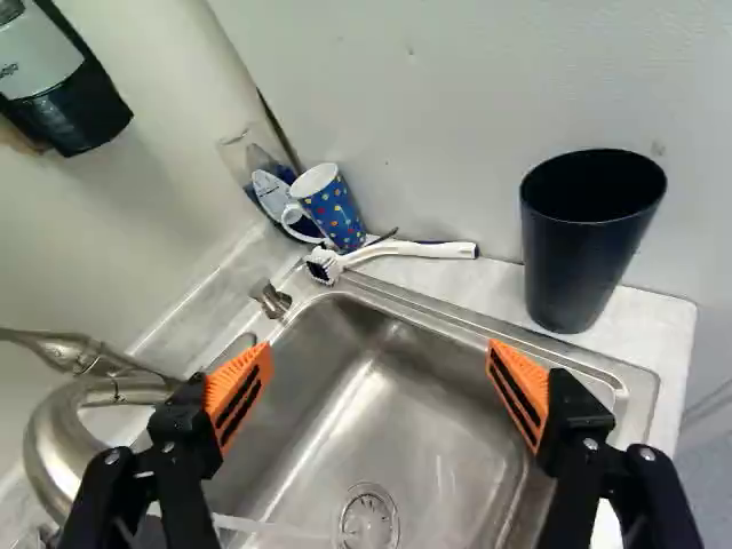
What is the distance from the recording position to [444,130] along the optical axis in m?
0.290

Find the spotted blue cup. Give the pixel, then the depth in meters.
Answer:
[334, 214], 0.440 meters

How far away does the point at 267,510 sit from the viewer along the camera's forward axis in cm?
46.1

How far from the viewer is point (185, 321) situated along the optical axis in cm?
45.4

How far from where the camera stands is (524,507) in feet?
1.115

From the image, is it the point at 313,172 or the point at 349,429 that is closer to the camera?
the point at 313,172

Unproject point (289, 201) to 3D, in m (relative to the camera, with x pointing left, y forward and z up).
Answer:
(0.152, 0.472, 0.145)

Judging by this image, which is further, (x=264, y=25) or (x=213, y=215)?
(x=213, y=215)

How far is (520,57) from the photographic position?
0.207 metres

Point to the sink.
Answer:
[390,395]

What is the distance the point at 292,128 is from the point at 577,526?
0.523 metres

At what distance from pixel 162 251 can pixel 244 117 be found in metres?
0.257

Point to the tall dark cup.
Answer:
[577, 251]

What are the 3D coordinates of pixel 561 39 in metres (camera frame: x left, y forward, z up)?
(-0.129, 0.185, 0.173)

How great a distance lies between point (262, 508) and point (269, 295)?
0.365 m

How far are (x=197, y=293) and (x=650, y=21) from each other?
23.14 inches

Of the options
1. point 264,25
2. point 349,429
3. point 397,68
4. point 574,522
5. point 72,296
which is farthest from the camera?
point 349,429

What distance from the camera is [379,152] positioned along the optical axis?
368mm

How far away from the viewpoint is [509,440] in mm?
403

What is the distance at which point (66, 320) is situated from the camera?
35.9cm
